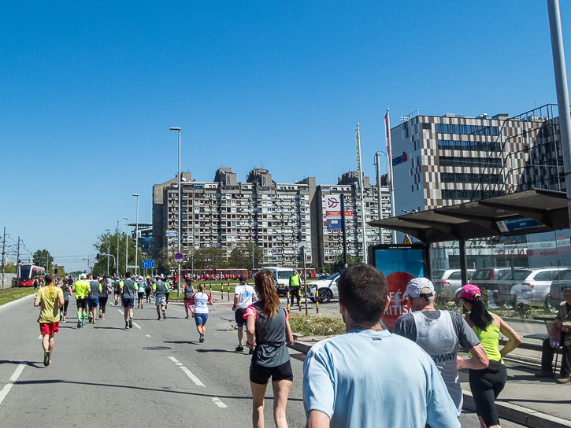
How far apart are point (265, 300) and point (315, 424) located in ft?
11.7

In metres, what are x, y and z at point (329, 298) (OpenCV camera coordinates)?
(2.74, 5.29, 37.34)

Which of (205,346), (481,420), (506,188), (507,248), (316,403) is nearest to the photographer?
(316,403)

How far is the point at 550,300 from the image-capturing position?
39.5ft

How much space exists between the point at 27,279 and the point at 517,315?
253 ft

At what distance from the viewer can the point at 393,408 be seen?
2.48 m

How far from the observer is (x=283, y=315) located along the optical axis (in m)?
5.98

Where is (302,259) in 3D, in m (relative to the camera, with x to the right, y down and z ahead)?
(0.69, 1.83, 24.07)

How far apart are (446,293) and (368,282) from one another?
12673 mm

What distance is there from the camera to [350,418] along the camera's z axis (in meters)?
2.42

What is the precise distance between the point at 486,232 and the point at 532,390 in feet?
13.2

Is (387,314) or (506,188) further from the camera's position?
(506,188)

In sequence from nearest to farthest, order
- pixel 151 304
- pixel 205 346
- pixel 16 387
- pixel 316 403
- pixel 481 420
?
1. pixel 316 403
2. pixel 481 420
3. pixel 16 387
4. pixel 205 346
5. pixel 151 304

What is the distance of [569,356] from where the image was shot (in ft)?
33.6

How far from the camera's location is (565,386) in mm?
9759

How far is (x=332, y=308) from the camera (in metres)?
32.2

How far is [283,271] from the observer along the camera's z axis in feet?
162

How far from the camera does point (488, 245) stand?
13254 millimetres

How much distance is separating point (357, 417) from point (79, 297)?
826 inches

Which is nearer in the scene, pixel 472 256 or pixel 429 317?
pixel 429 317

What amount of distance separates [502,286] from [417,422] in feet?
36.8

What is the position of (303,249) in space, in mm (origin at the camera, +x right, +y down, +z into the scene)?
(731, 1464, 24318)
